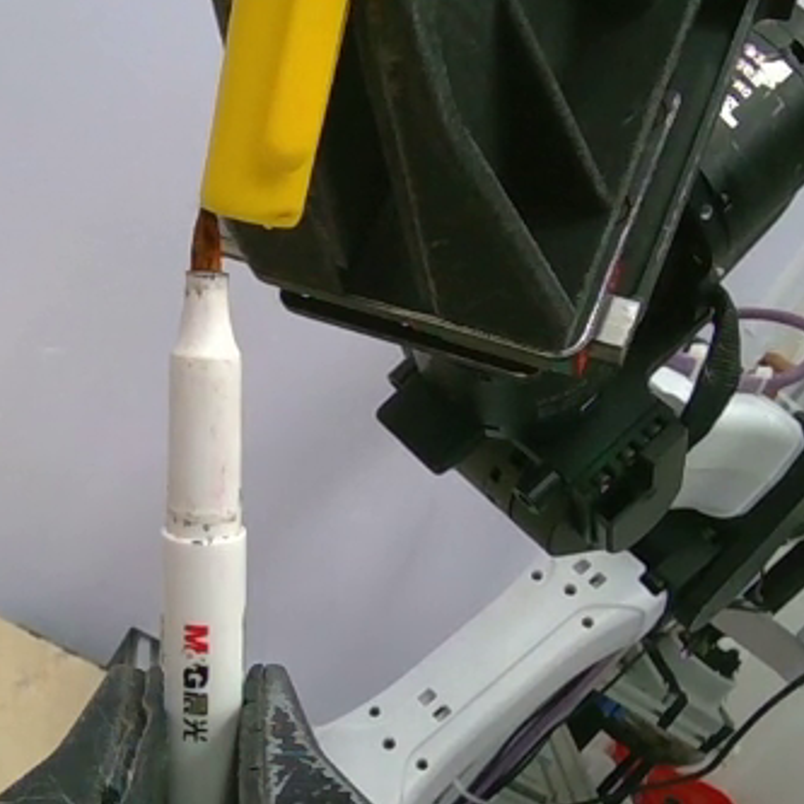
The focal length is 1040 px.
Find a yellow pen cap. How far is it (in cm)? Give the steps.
Pixel: (281, 71)
Edge pixels: (224, 60), (331, 80)
Size in the image = √((331 − 224)² + (80 − 60)²) = 109 px
Actual size ≈ 1.1 cm
Distance = focal length × actual size ÷ size in the image = 1040 × 1.1 ÷ 109 = 10.5 cm
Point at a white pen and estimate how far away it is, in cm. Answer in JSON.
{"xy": [204, 508], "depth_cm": 11.6}
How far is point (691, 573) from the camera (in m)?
0.506
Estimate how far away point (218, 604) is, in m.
0.119
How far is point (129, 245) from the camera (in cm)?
67.7
